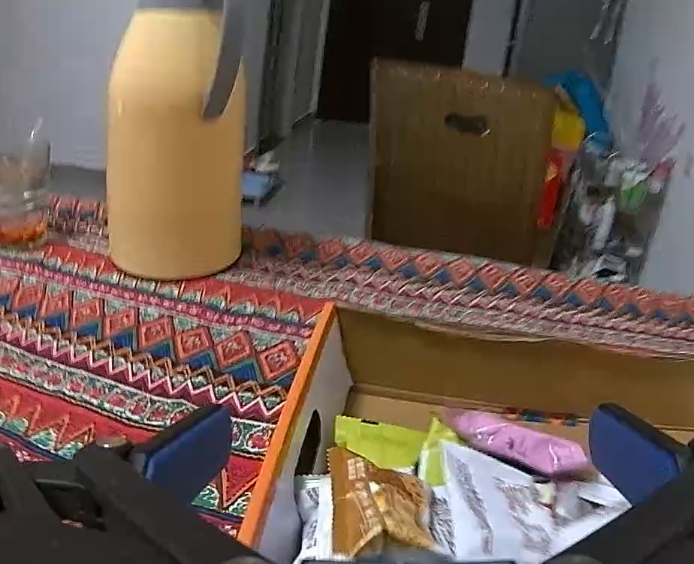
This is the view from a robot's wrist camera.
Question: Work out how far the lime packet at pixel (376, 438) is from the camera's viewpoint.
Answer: 31.1cm

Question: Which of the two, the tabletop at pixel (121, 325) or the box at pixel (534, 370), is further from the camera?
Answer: the tabletop

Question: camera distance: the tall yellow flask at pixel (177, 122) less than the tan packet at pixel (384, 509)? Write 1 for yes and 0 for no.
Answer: 0

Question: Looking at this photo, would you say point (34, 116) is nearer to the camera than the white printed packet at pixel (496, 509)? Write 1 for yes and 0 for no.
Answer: 0

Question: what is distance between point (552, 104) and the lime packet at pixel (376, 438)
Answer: 98.4cm

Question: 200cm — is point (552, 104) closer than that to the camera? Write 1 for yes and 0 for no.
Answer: 1

